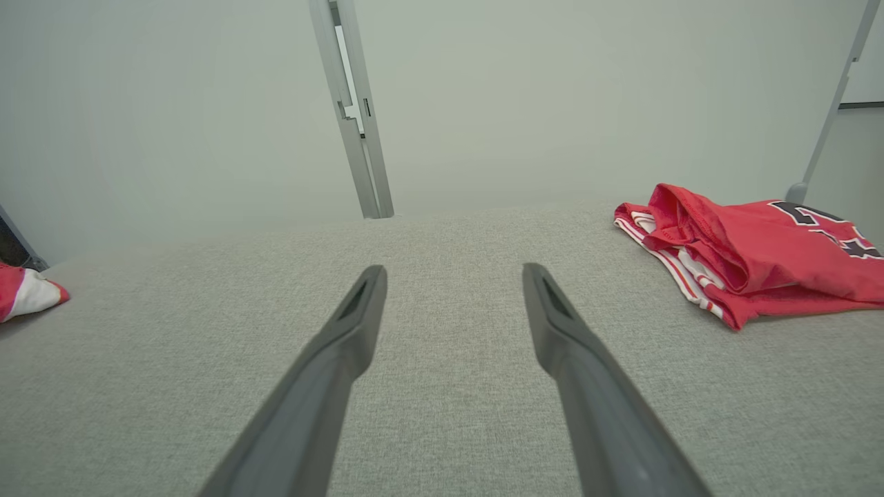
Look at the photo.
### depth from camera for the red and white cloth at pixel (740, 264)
Approximately 249 millimeters

